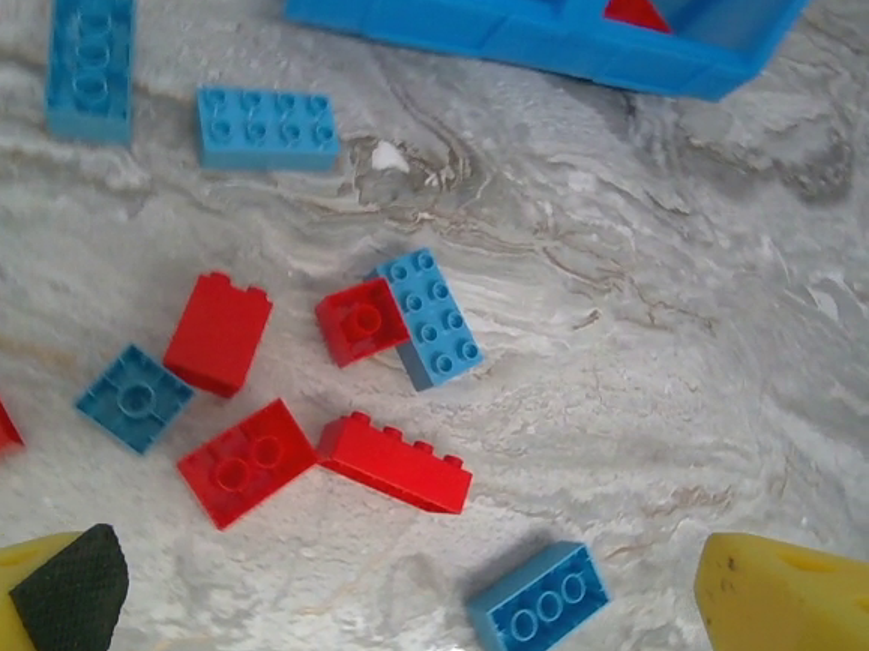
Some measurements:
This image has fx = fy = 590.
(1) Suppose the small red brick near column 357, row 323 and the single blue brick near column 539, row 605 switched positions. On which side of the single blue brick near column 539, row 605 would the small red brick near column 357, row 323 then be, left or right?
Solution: Right.
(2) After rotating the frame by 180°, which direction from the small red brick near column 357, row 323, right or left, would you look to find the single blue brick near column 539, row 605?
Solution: Left.
